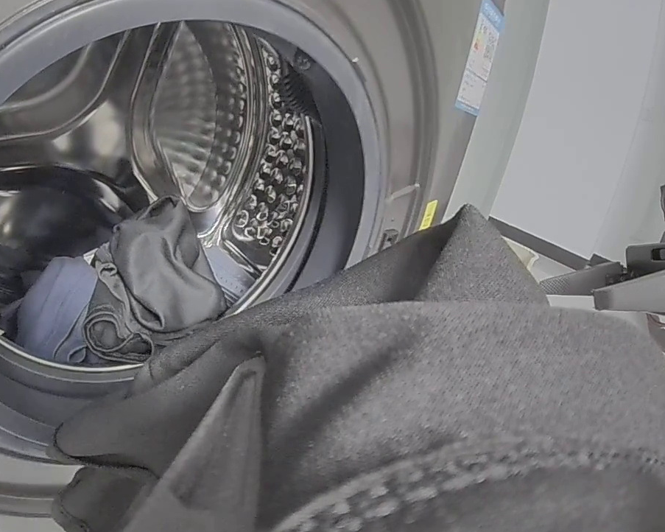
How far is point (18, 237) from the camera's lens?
371 millimetres

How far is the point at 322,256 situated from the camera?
345 mm

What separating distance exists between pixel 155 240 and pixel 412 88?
0.270 meters

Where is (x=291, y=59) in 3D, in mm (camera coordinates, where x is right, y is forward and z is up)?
(-23, 211, 126)

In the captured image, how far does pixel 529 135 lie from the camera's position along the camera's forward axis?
222.7cm

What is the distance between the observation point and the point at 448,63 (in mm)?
289

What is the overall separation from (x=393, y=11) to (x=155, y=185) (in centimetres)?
36.6

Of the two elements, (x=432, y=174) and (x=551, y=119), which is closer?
(x=432, y=174)

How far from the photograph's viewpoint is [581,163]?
2104mm

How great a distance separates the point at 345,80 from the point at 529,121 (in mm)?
2469

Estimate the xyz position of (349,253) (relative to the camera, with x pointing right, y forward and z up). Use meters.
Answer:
(0.014, 0.325, 0.010)

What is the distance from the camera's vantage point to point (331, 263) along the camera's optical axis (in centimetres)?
34.1

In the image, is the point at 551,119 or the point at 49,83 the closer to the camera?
the point at 49,83

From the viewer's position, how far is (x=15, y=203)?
0.346 meters

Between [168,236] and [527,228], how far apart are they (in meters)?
2.468

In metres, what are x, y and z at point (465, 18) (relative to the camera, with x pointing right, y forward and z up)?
(0.121, 0.275, 0.201)

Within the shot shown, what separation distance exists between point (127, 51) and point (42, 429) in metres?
0.372

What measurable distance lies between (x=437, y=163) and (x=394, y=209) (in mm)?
63

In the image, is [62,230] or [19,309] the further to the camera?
[62,230]

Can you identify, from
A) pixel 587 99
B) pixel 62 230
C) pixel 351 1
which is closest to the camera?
pixel 351 1

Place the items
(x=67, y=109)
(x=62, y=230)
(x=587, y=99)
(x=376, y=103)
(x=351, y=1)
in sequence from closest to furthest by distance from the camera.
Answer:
1. (x=351, y=1)
2. (x=376, y=103)
3. (x=67, y=109)
4. (x=62, y=230)
5. (x=587, y=99)

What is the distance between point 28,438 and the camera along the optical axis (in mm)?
192

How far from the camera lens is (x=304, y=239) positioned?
35.5cm
